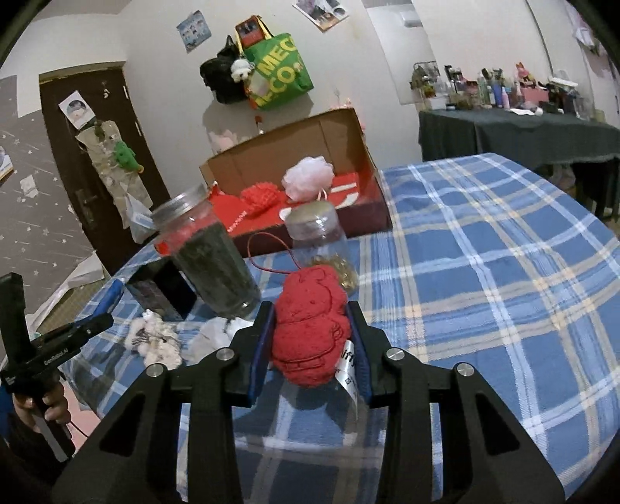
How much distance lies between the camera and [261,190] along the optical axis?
425 millimetres

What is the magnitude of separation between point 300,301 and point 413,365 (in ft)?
0.200

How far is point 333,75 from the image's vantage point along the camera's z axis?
42.39 inches

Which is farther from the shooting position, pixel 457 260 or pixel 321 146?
pixel 321 146

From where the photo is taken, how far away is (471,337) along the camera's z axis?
4.79 inches

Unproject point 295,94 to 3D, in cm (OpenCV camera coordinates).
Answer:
(-6.2, -78.6, 104.7)

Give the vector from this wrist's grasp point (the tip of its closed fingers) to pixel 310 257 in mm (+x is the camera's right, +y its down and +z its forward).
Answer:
(1, -29, 54)

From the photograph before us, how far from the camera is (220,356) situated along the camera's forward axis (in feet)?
0.235

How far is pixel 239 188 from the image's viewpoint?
0.544 metres

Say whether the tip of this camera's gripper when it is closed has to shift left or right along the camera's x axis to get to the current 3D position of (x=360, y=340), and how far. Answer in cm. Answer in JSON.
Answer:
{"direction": "right", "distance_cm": 1.9}

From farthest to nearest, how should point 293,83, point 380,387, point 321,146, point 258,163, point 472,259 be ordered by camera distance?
1. point 293,83
2. point 258,163
3. point 321,146
4. point 472,259
5. point 380,387

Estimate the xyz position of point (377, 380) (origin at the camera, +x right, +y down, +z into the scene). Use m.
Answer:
(0.022, 0.042, 0.065)

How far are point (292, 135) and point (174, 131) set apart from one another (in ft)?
4.711

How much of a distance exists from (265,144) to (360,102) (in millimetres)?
964

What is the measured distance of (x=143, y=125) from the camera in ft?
4.459

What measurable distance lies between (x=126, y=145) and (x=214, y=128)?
2.129 ft

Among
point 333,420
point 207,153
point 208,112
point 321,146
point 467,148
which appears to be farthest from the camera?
point 207,153

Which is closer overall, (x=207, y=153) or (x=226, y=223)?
(x=226, y=223)

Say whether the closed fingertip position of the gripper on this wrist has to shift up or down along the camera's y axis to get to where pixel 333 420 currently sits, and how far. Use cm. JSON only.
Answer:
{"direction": "down", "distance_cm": 6.5}

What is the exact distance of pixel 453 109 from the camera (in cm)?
87.4

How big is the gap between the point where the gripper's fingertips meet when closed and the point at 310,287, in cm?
1.9

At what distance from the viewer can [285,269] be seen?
0.871 ft

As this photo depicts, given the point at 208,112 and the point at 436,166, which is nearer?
the point at 436,166

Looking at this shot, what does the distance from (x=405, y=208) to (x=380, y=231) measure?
0.058 m

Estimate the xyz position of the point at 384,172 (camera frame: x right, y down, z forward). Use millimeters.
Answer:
(151, -146, 437)

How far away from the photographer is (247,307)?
0.223 m

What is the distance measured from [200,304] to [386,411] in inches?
9.28
